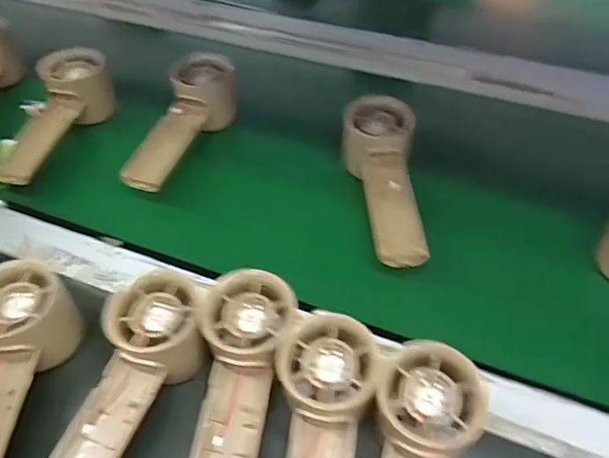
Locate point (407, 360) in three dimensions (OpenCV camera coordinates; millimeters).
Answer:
(59, 75, 284)

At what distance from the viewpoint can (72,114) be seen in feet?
1.560

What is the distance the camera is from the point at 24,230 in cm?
42.3

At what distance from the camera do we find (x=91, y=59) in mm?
492

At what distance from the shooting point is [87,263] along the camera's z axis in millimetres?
395

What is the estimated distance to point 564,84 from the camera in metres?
0.667

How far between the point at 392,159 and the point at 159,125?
0.690 ft

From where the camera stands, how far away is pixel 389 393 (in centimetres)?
27.4

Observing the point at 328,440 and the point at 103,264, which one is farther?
the point at 103,264

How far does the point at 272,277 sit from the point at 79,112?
293 millimetres

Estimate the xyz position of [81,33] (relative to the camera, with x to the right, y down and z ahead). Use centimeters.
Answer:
(-56.5, -49.6, 126.5)

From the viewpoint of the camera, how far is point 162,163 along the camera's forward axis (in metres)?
0.432

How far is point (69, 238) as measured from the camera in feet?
1.360

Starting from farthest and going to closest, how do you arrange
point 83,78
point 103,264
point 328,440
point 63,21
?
point 63,21, point 83,78, point 103,264, point 328,440

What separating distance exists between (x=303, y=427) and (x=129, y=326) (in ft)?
0.401

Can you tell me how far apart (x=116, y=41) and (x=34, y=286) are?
111.3cm

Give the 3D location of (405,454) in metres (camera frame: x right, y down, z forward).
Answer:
(0.054, 0.121, 0.270)

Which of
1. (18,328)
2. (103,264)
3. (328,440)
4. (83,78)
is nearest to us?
(328,440)

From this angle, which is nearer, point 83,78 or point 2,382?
point 2,382

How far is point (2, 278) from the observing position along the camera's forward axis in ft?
1.054

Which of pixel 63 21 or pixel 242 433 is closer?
pixel 242 433
